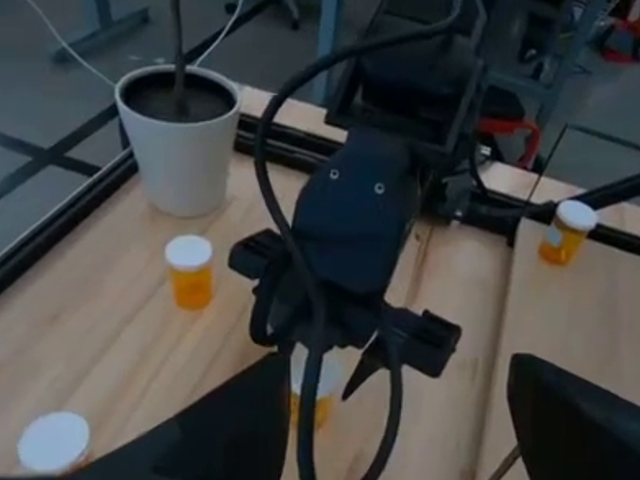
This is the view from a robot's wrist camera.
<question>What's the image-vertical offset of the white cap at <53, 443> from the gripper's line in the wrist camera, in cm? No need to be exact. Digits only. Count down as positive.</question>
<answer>+17</answer>
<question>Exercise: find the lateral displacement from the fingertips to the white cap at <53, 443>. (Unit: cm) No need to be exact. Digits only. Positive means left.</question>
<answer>+23</answer>
